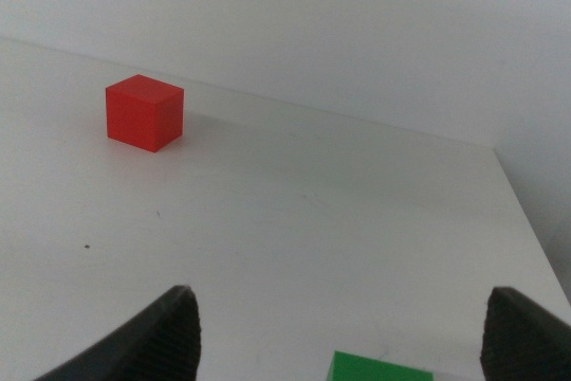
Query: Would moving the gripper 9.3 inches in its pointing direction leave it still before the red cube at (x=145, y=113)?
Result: Yep.
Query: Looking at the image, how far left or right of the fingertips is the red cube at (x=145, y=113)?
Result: Left by 0.167 metres.
